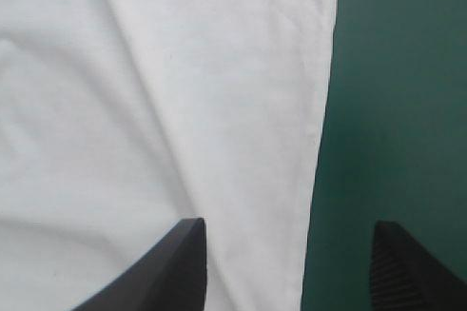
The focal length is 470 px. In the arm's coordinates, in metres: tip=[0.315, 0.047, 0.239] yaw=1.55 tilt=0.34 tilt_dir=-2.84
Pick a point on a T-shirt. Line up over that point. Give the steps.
T-shirt: at (170, 86)
Where the gripper would land: (313, 175)
Gap right in the image ≈ -0.081 m
Gap up in the image ≈ 0.049 m
Image right, in the arm's axes = (cos(yaw), sin(yaw)) = (cos(1.55), sin(1.55)) = (0.021, 1.000)
Image up, in the arm's axes = (-sin(yaw), cos(yaw)) = (-1.000, 0.021)
Move = gap right × image right + gap up × image up = -0.081 × (0.021, 1.000) + 0.049 × (-1.000, 0.021) = (-0.051, -0.080) m
Goal = tip + move = (0.315, 0.047) + (-0.051, -0.080) = (0.264, -0.033) m
Length of the move = √((-0.051)² + (-0.080)²) = 0.095 m
Lined up to begin with (within 0.02 m)? 0.095 ≥ 0.02, so no
